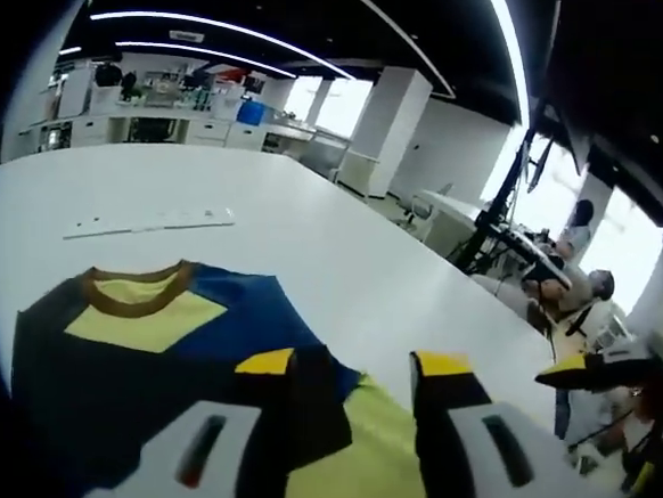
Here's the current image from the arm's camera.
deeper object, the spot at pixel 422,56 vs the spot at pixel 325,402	The spot at pixel 422,56.
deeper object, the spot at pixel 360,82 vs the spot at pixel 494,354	The spot at pixel 360,82.
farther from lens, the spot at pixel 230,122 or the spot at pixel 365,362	The spot at pixel 230,122.
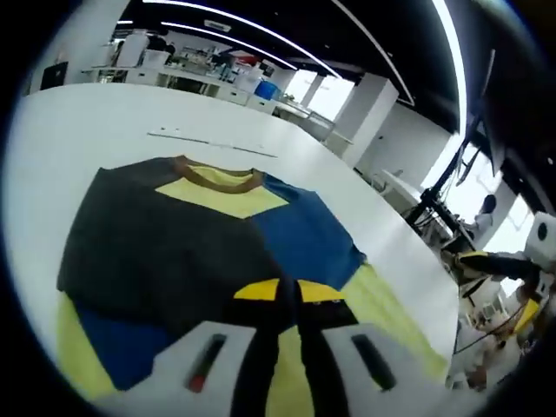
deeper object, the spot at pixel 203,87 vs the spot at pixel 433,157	The spot at pixel 433,157.
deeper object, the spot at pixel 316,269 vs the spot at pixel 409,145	The spot at pixel 409,145.
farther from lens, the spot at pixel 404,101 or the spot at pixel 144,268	The spot at pixel 404,101.
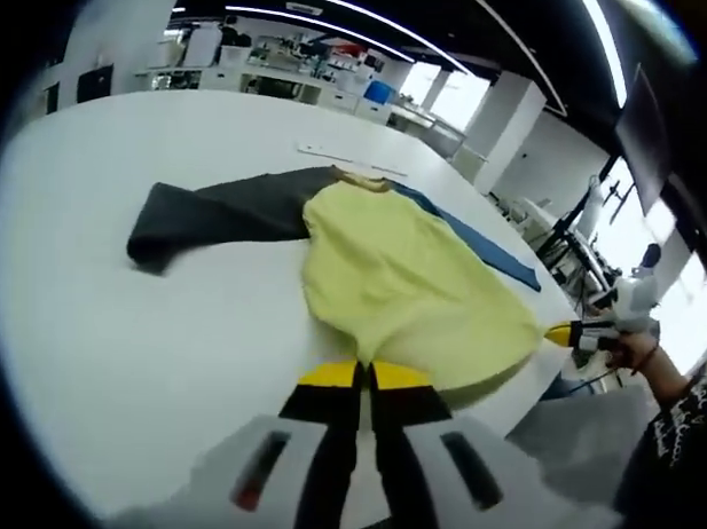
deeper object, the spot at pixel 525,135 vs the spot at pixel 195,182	The spot at pixel 525,135.
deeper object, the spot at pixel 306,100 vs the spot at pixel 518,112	The spot at pixel 518,112.
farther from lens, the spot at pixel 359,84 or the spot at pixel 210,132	The spot at pixel 359,84.
